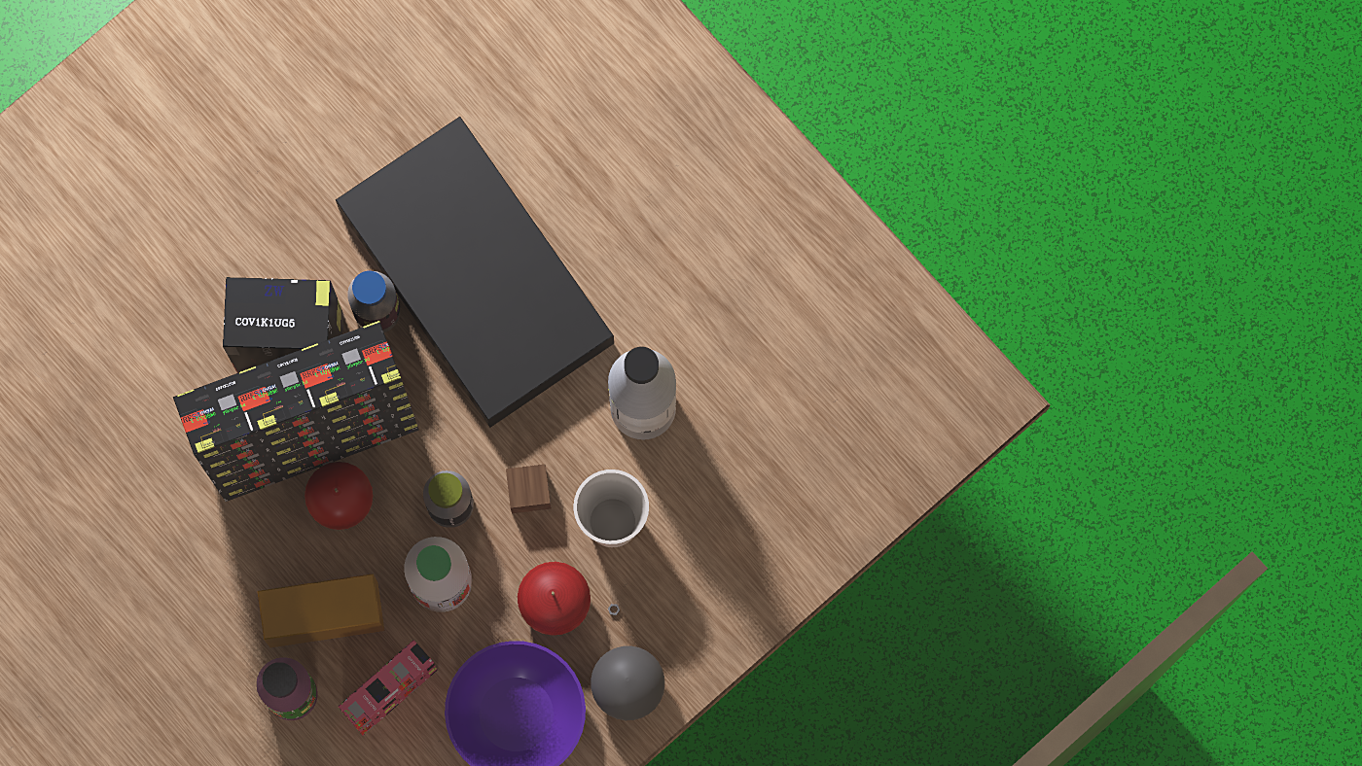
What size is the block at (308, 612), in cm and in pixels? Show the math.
Physical size ≈ 10.7 cm
Opposite edges: (261, 619), (380, 602)
Size in pixels = √((380 − 261)² + (619 − 602)²) = 120 px
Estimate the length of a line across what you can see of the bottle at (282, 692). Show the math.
Physical size ≈ 4.7 cm
Opposite edges: (268, 707), (306, 669)
Size in pixels = √((306 − 268)² + (707 − 669)²) = 54 px
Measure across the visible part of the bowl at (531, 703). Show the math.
Physical size ≈ 12.4 cm
Opposite edges: (446, 703), (584, 703)
Size in pixels = 584 − 446 = 138 px
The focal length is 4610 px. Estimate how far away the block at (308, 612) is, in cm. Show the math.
Depth = focal length × physical size / size in pixels = 4610 × 10.7 / 120 = 411.1 cm
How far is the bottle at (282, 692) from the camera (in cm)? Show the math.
Depth = focal length × physical size / size in pixels = 4610 × 4.7 / 54 = 401.2 cm
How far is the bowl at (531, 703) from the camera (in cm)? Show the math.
Depth = focal length × physical size / size in pixels = 4610 × 12.4 / 138 = 414.2 cm
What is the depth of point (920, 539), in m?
4.991
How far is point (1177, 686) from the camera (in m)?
4.964
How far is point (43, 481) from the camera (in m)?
4.189
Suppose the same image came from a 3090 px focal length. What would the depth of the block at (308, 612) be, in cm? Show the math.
Depth = focal length × physical size / size in pixels = 3090 × 10.7 / 120 = 275.5 cm
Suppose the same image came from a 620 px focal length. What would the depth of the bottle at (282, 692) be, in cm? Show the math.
Depth = focal length × physical size / size in pixels = 620 × 4.7 / 54 = 54.0 cm
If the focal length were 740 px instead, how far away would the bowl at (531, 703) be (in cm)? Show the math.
Depth = focal length × physical size / size in pixels = 740 × 12.4 / 138 = 66.5 cm
